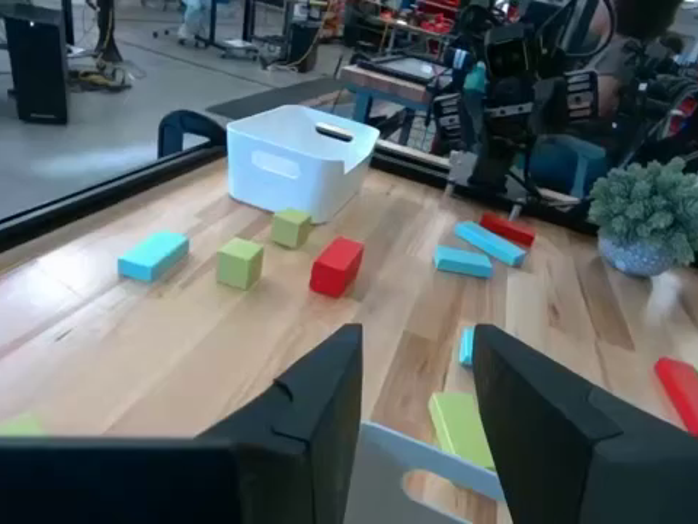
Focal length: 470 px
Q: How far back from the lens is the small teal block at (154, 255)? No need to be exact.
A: about 38 cm
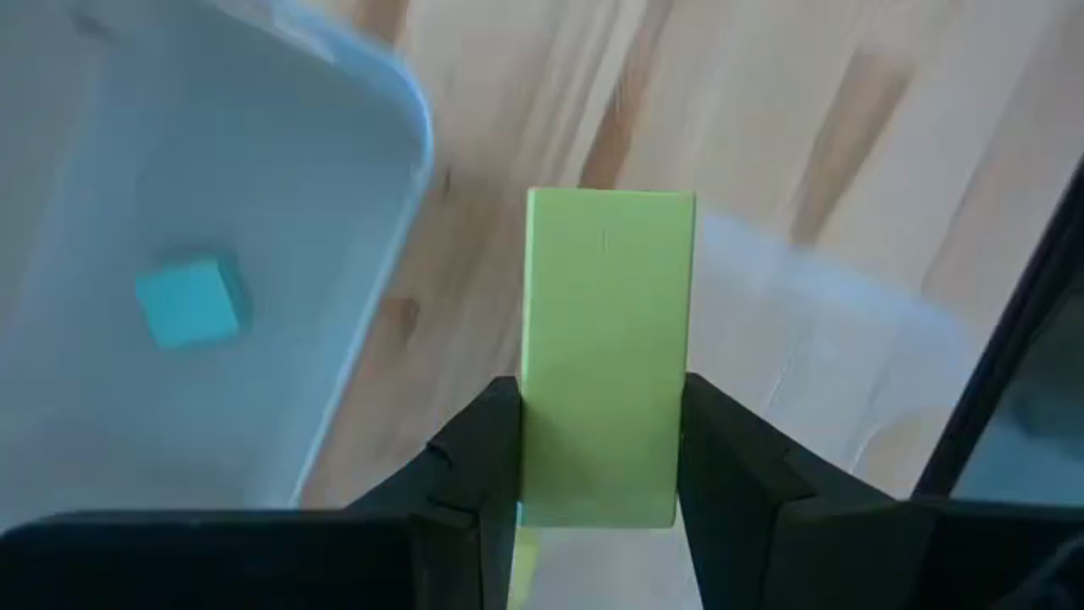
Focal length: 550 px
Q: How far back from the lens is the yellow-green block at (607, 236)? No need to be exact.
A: about 10 cm
